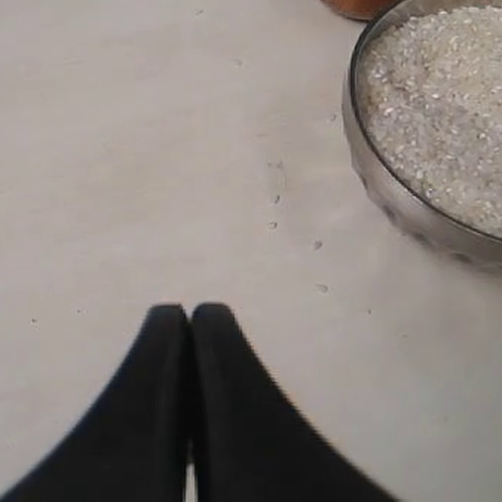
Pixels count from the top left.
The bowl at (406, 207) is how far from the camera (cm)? About 29.2 cm.
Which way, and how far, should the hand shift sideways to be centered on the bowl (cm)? Right by 8.8 cm.
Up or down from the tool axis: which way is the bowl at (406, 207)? Down.
